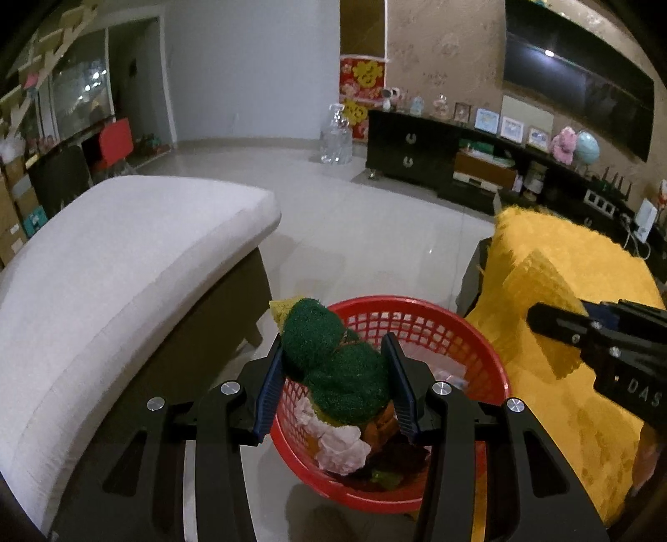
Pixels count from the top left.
| estimated 3D distance, the white cushioned seat seen at (125, 271) to the spot at (375, 140) | 4.5 feet |
| the white cushioned seat seen at (125, 271) distance from viewpoint | 0.8 feet |
| which farther the spot at (377, 211) vs the spot at (337, 159) | The spot at (337, 159) |
